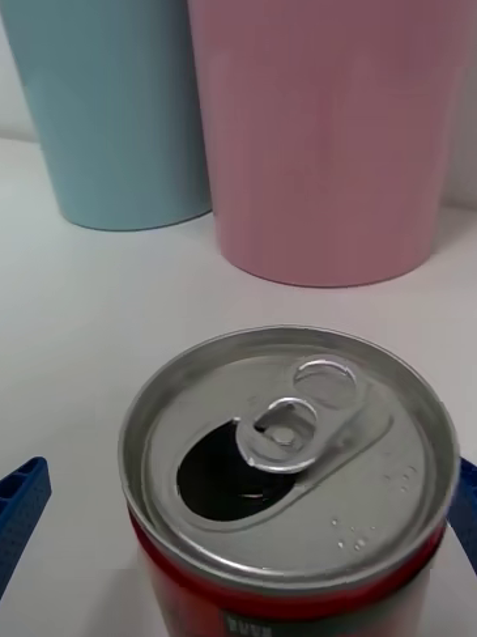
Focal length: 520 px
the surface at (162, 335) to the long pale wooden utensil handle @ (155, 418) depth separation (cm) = No long pale wooden utensil handle in this image.
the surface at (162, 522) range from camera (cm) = 7.2
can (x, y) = (288, 475)
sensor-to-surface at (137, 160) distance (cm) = 35.0
